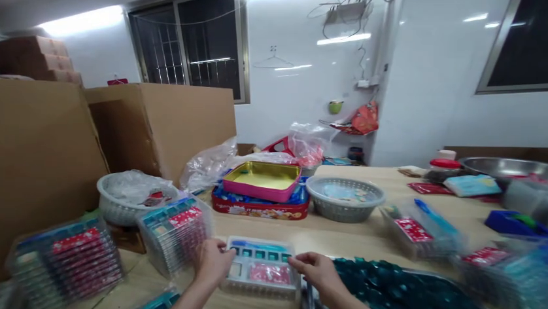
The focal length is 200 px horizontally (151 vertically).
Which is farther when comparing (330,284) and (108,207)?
(108,207)

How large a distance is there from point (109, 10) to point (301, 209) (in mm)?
2871

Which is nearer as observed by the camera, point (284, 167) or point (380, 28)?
point (284, 167)

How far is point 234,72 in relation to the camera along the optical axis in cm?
216.1

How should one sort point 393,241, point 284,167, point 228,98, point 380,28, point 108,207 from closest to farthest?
point 108,207, point 393,241, point 284,167, point 228,98, point 380,28

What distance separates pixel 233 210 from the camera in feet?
2.340

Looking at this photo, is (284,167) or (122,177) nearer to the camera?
(122,177)

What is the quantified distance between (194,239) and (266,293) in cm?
20.6

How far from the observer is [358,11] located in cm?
165.8

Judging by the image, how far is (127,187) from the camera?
463 millimetres

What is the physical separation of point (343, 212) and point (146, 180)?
606 millimetres

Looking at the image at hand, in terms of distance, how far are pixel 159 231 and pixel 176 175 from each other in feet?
1.253

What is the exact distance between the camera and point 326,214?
2.430 feet

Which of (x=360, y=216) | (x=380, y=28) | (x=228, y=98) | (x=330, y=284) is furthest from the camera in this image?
(x=380, y=28)

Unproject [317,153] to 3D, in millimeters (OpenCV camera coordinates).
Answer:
(186, -10, 1014)

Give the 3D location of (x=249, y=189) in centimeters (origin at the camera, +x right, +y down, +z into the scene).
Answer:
(-8.7, 15.7, 70.2)

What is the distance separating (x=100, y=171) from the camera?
1.833 feet

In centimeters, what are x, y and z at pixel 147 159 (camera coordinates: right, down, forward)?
(-45.1, 2.2, 65.4)

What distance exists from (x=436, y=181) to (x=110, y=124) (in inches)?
57.49

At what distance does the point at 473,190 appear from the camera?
1.010 meters

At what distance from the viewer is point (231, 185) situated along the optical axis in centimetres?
72.3

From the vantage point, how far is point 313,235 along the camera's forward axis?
2.169 ft

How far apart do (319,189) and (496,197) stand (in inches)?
30.19
